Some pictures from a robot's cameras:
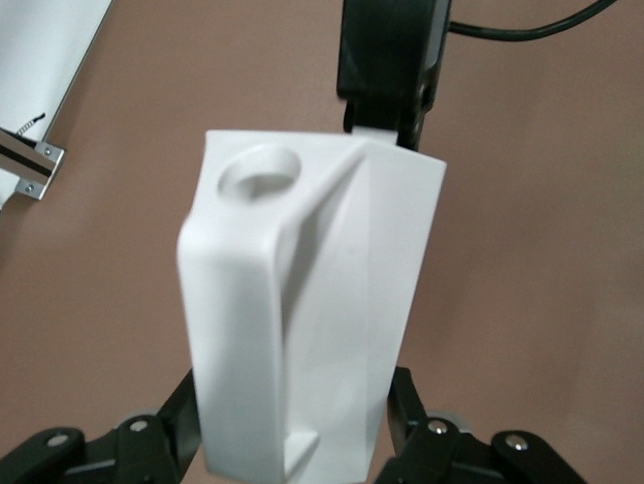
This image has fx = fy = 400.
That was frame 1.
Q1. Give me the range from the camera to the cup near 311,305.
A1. 15.0 centimeters

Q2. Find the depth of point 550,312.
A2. 58.4 centimeters

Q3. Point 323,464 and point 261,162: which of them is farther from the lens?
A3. point 323,464

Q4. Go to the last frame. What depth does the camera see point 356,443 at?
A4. 17.0 centimeters

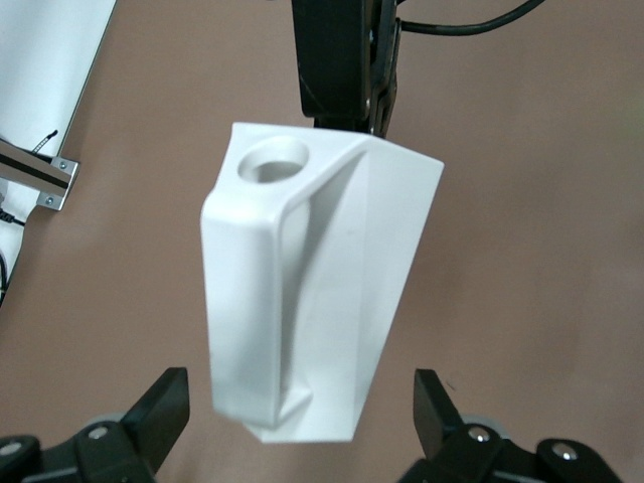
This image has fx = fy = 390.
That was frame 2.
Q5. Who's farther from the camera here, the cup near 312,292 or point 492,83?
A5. point 492,83

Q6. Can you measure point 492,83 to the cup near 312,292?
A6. 59.8 centimeters

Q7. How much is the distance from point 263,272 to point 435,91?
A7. 57.9 centimeters

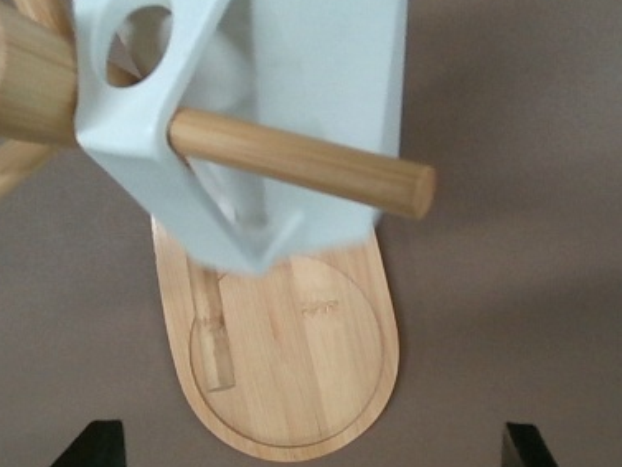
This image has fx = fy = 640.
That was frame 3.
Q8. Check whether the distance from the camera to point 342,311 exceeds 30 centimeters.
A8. yep

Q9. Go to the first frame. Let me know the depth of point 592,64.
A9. 64.4 centimeters

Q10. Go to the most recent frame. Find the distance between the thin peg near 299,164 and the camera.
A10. 11.6 centimeters

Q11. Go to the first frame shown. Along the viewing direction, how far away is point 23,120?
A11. 58.5 centimeters

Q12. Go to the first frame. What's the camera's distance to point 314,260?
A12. 14.6 centimeters

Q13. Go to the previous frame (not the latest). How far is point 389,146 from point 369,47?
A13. 7.5 centimeters

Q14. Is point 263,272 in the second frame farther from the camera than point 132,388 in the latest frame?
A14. nope

